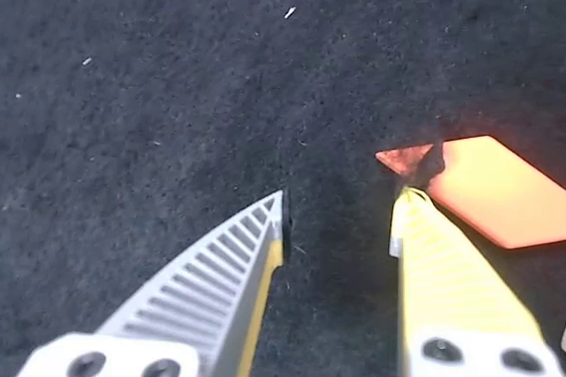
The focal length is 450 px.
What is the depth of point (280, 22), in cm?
14.4
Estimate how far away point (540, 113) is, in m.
0.144
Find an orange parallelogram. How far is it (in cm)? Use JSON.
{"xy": [505, 191], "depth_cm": 14.0}
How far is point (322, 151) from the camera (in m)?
0.143
